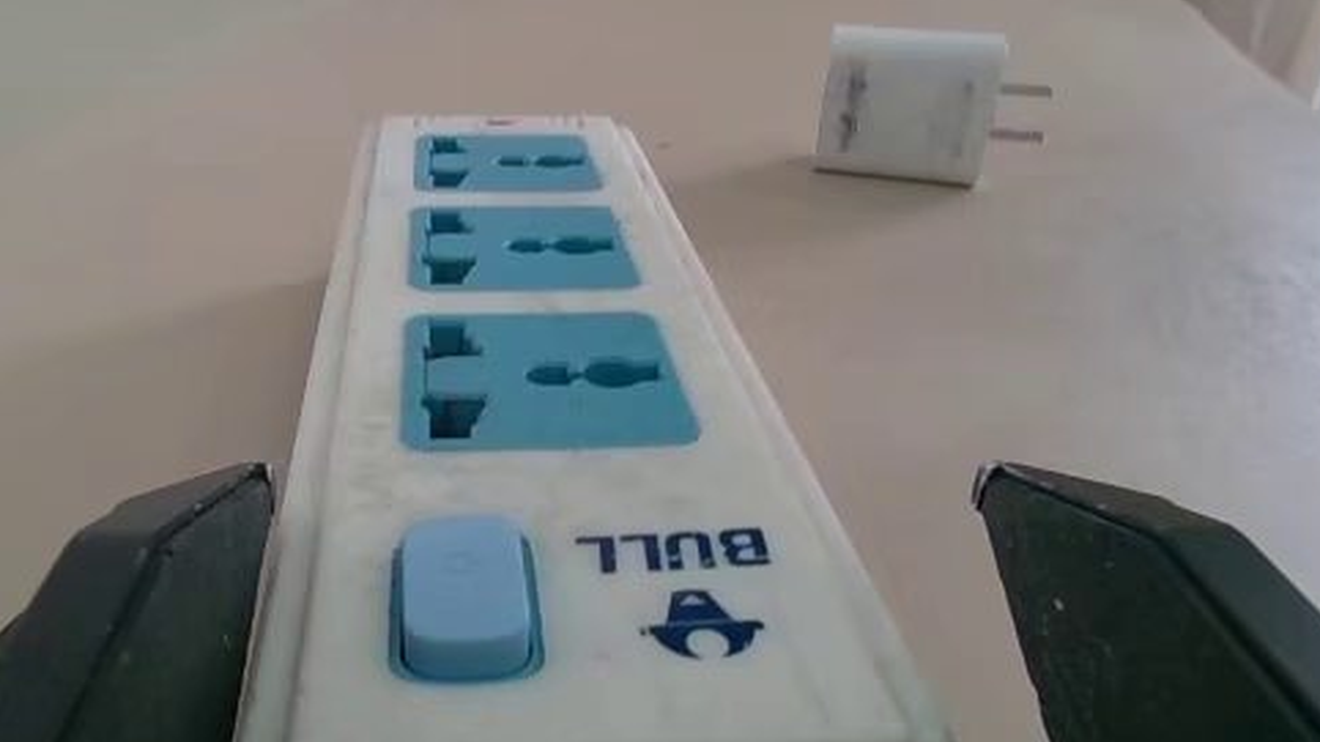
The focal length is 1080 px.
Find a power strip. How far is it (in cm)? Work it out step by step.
Position in the image: (565, 551)
Edges: (266, 600), (842, 529)
Apparent span = sqrt((842 - 266)^2 + (600 - 529)^2) = 580 px
Actual span: about 5.6 cm
Depth = focal length * actual span / apparent span = 1080 * 5.6 / 580 = 10.4 cm
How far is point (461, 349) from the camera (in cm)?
14.6
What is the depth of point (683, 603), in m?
0.098
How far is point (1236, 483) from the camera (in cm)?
18.3
